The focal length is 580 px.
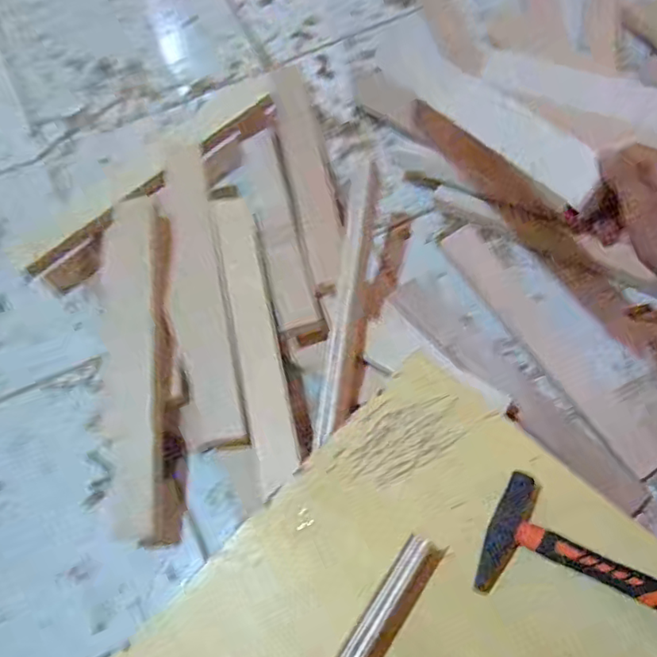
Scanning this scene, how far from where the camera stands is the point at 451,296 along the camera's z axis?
2.140ft

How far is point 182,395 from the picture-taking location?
61.6cm

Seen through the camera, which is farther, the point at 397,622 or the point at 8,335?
the point at 8,335

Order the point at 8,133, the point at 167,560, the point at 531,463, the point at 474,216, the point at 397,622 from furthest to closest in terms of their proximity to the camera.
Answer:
the point at 8,133
the point at 474,216
the point at 167,560
the point at 531,463
the point at 397,622

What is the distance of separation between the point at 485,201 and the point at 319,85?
11.38 inches

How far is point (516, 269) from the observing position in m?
0.65

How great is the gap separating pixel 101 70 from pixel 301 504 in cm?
70.8

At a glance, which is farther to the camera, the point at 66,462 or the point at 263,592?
the point at 66,462

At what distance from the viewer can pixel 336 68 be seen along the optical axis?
33.41 inches

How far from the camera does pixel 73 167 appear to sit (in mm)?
835

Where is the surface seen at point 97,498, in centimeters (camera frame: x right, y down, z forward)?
(-22.2, 17.5, 60.3)

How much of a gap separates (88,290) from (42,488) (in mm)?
228

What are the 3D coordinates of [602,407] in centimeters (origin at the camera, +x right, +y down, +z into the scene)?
(28.4, 8.1, 55.4)

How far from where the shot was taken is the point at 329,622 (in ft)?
1.35

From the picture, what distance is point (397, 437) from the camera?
1.484ft

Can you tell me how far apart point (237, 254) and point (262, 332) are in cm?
9.5

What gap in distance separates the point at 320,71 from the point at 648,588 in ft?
2.44

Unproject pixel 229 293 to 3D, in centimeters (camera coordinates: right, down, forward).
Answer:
(-9.4, -2.8, 64.5)

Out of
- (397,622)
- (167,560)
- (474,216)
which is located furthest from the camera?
(474,216)

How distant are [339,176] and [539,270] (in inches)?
10.61

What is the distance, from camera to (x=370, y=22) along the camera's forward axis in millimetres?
877

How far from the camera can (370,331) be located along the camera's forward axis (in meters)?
0.62

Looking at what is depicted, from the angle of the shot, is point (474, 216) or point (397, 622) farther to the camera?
point (474, 216)
